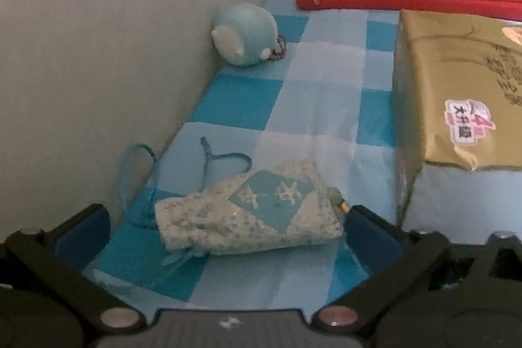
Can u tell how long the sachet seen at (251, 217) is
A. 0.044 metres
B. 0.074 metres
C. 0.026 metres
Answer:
B
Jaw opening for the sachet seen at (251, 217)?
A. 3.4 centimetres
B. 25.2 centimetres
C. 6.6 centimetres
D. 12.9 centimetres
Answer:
A
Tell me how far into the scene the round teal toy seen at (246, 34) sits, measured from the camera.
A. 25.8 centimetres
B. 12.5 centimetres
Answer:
A
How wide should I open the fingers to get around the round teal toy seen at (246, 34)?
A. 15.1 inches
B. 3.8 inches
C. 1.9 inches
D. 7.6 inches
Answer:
C
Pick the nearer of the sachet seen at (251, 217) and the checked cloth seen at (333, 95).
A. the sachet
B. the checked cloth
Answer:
A
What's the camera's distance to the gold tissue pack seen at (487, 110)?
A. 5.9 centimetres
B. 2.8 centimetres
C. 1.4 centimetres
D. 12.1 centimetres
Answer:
D
